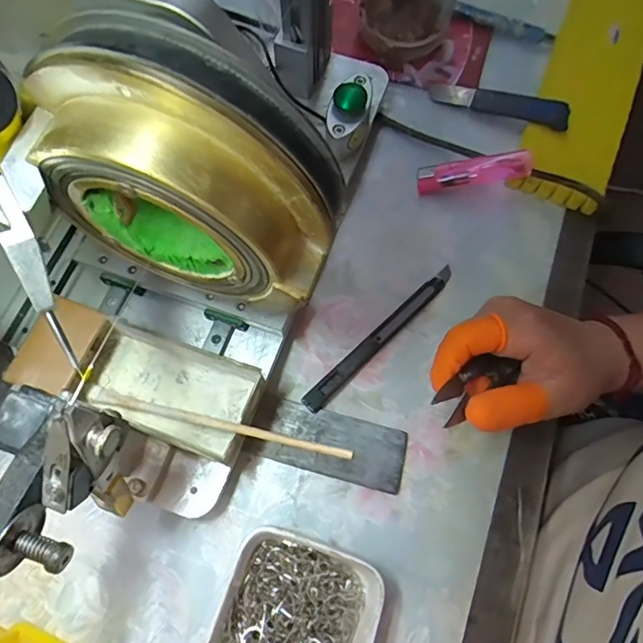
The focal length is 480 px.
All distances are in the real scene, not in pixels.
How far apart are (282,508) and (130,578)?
0.310 ft

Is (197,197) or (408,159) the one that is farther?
(408,159)

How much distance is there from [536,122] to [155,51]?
0.317 m

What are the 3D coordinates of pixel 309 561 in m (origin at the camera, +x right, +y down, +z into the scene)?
(-0.007, 0.132, 0.263)

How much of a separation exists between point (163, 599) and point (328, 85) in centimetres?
37.0

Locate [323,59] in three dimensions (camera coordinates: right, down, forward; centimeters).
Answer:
(0.2, -20.1, 36.6)

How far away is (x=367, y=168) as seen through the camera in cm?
36.7

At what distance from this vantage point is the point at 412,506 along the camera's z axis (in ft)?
0.948

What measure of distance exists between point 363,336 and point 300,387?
2.17 inches

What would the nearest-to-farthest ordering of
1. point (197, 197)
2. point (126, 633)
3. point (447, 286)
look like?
point (197, 197)
point (126, 633)
point (447, 286)

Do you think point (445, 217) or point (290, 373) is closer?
point (290, 373)

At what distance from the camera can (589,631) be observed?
21.8 cm

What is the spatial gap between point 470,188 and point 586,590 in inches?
10.10

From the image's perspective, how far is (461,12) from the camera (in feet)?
1.352

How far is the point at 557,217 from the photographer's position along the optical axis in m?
0.352

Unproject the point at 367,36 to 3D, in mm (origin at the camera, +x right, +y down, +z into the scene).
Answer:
(37, -232, 389)

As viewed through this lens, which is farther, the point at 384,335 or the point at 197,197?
the point at 384,335

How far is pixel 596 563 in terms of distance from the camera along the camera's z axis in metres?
0.244

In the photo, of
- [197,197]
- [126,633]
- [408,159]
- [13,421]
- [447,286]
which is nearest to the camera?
[197,197]

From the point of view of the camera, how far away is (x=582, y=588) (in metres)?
0.243

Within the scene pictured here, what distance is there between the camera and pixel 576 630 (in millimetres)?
228

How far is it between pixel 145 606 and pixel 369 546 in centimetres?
13.2

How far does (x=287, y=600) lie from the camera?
25.4 cm
